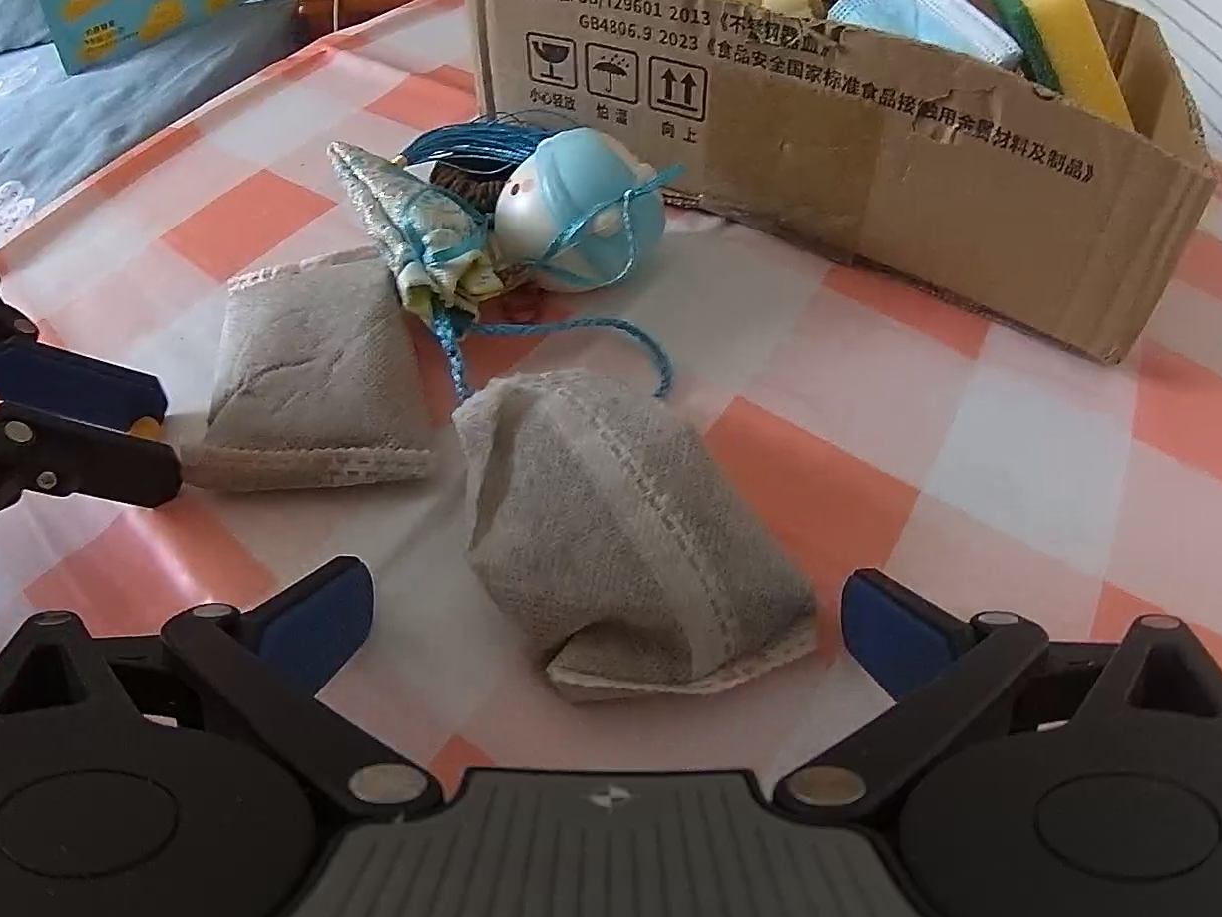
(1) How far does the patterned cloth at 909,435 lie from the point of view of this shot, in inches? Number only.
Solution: 7.5
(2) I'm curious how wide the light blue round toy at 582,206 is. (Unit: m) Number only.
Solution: 0.045
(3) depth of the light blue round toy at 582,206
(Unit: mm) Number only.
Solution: 194
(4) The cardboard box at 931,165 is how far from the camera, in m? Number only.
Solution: 0.193
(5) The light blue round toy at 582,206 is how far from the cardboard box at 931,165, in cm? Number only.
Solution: 10.2
